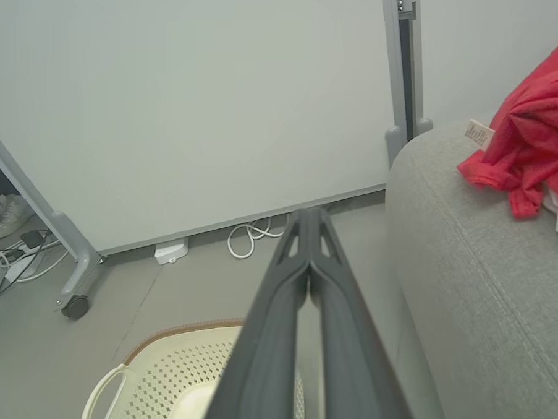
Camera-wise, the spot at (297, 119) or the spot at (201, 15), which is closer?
spot at (201, 15)

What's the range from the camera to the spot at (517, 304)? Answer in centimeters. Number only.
20.0

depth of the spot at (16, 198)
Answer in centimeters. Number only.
160.6

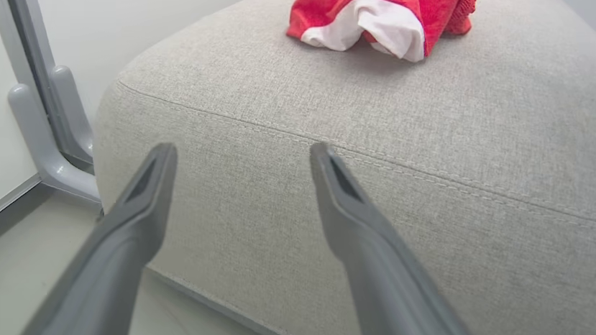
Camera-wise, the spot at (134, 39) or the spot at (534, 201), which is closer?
spot at (534, 201)

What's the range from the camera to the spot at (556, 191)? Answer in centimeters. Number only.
23.5

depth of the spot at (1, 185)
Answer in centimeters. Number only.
50.5

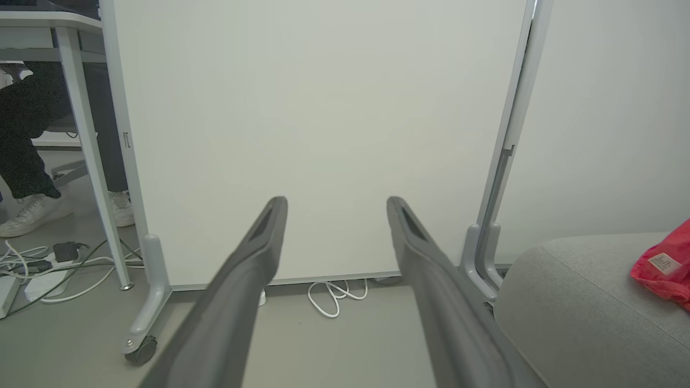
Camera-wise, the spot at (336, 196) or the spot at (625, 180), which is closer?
spot at (336, 196)

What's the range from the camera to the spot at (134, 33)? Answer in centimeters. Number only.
53.7

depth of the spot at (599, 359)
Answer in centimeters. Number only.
39.2

